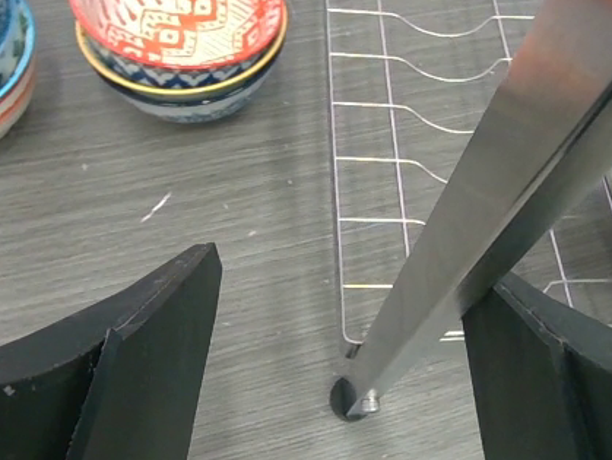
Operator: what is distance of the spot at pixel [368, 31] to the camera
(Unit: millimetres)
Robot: 424 mm
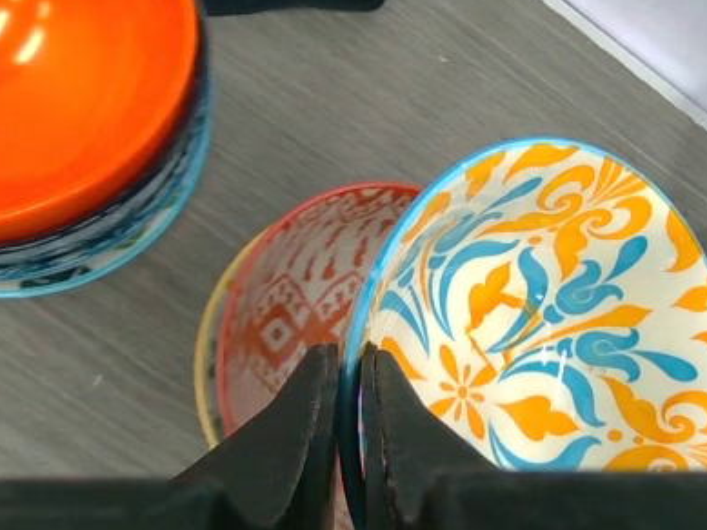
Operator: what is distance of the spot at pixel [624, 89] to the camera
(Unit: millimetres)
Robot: 385 mm
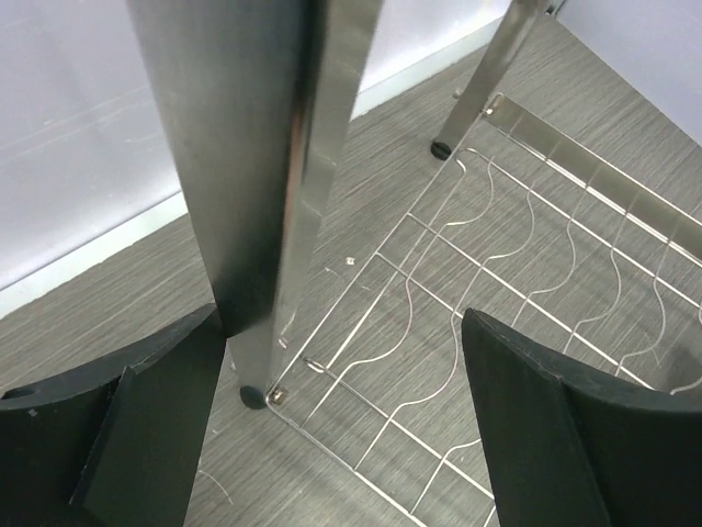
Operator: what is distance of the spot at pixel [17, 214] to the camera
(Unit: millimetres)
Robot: 261 mm
